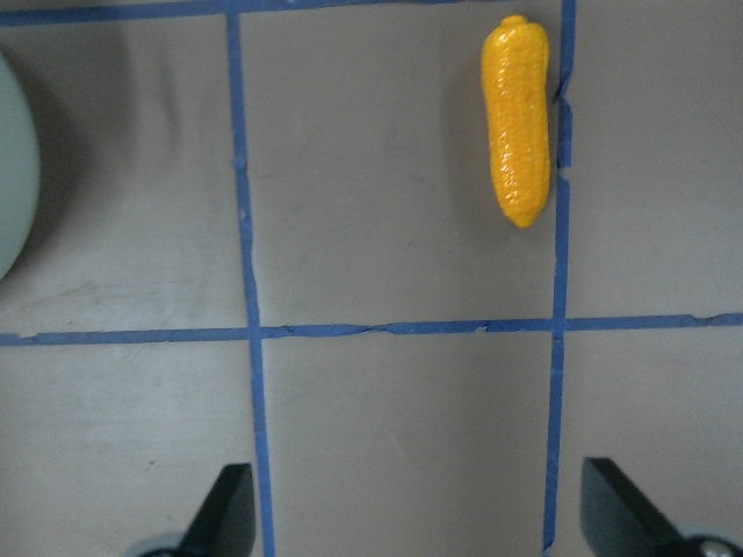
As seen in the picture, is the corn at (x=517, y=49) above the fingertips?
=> yes
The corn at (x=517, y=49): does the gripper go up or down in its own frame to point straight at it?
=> up
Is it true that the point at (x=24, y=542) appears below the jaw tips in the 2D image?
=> yes
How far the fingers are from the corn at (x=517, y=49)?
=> 286 millimeters
